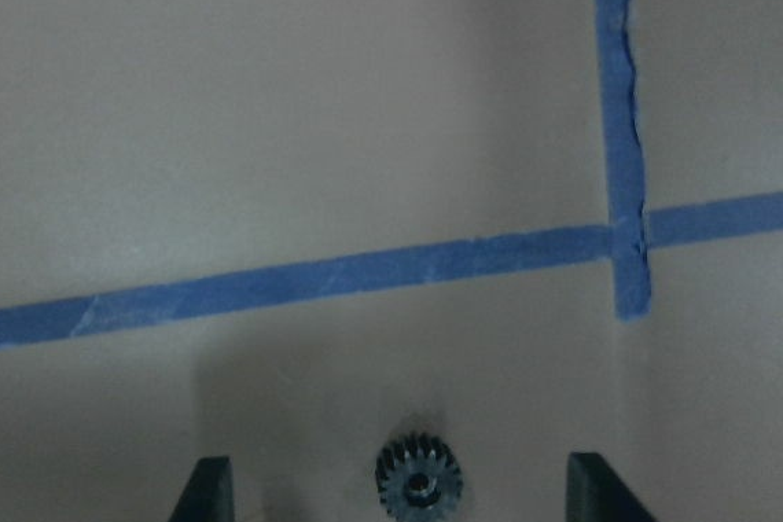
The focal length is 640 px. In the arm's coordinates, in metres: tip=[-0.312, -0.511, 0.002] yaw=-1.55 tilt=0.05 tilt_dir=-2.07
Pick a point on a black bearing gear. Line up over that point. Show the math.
Black bearing gear: pixel (418, 473)
Where the gripper would land: (394, 470)
Gap right in the picture ≈ 0.006 m
Gap up in the picture ≈ -0.001 m
Picture right, in the arm's axes = (cos(yaw), sin(yaw)) = (cos(-1.55), sin(-1.55)) = (0.021, -1.000)
Picture up, in the arm's axes = (-sin(yaw), cos(yaw)) = (1.000, 0.021)
Move = gap right × picture right + gap up × picture up = 0.006 × (0.021, -1.000) + (-0.001) × (1.000, 0.021) = (-0.001, -0.006) m
Target = tip + move = (-0.312, -0.511) + (-0.001, -0.006) = (-0.313, -0.517) m
Length of the move = √((-0.001)² + (-0.006)²) = 0.006 m
Lined up before moving (within 0.02 m)? 0.006 < 0.02, so yes
